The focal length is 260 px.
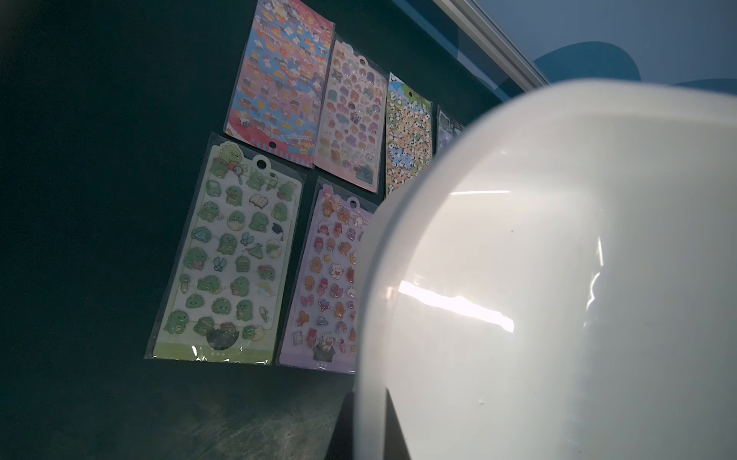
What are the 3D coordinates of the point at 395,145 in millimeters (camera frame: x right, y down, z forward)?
(46, -138, 385)

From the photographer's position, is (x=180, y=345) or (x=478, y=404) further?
(x=180, y=345)

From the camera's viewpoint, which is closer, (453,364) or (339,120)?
(453,364)

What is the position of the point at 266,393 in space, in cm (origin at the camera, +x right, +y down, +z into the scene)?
(-9.4, 13.3, 24.7)

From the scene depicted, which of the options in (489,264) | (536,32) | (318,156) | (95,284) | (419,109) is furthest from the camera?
(536,32)

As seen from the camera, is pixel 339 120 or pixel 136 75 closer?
pixel 136 75

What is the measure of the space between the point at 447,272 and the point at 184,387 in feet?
0.78

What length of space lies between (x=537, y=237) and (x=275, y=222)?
0.774ft

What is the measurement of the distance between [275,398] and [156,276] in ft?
0.49

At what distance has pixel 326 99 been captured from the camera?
333 mm

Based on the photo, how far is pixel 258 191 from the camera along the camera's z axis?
0.27 meters

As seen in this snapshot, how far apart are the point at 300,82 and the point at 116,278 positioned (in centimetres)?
26.7

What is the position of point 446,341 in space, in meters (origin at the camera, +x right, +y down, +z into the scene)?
(0.037, 0.041, 0.115)

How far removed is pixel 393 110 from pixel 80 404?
443mm

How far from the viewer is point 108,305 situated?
20.0 centimetres

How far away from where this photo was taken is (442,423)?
11.6 cm

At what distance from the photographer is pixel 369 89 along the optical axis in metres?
0.38

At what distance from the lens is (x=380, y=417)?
7.0cm

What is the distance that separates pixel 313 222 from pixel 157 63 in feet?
0.66

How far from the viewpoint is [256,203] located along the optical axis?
0.879ft

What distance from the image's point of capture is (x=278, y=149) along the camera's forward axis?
29.1 centimetres

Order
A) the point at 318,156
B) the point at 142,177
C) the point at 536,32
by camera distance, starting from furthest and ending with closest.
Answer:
the point at 536,32 > the point at 318,156 > the point at 142,177

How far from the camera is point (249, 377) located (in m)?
0.24
